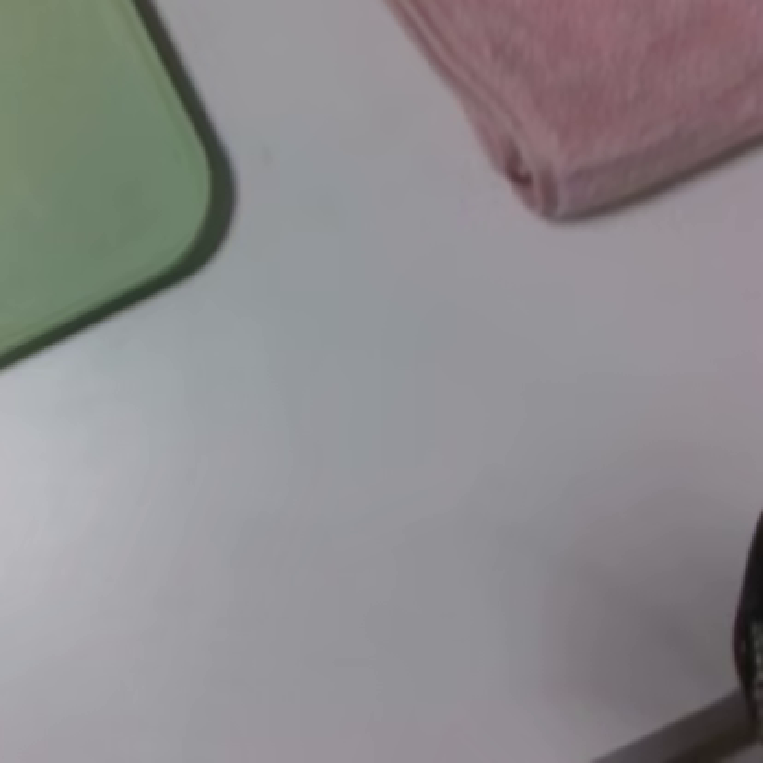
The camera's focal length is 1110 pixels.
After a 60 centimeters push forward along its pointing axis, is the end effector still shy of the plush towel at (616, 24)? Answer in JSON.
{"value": false}
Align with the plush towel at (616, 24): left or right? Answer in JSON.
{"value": "right"}
